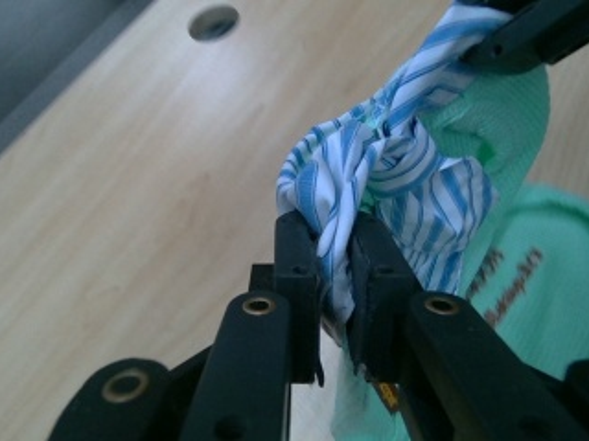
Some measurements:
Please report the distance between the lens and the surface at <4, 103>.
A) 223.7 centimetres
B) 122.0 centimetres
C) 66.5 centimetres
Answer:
B)
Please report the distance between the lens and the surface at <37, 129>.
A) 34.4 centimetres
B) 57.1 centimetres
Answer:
A)
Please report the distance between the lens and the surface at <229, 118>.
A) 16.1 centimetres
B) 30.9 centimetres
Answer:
B)
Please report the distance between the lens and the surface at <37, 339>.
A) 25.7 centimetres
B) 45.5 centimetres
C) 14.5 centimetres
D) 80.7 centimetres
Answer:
A)
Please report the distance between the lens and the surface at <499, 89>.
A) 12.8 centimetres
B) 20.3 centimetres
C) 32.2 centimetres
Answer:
A)
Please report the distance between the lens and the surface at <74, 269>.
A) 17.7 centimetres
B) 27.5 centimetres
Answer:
B)
